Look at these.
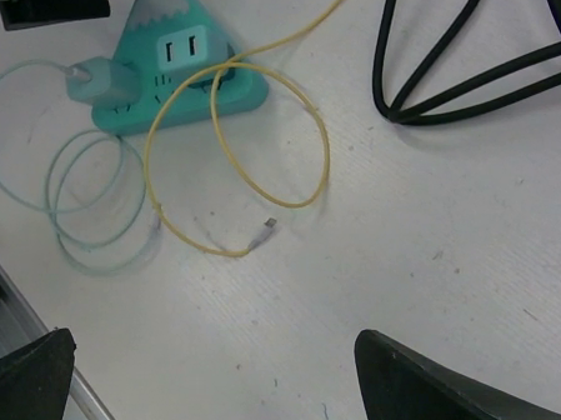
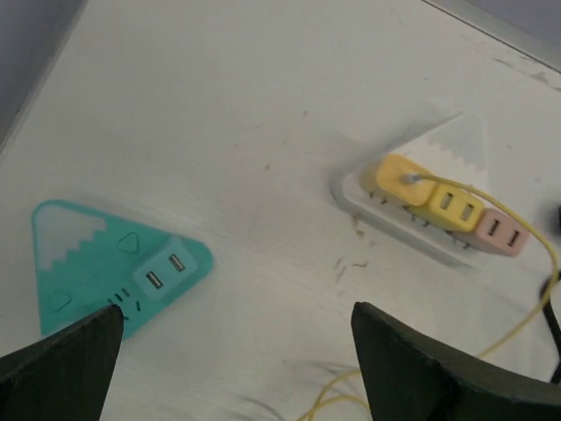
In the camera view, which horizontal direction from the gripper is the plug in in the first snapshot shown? left
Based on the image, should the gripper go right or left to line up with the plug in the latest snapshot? right
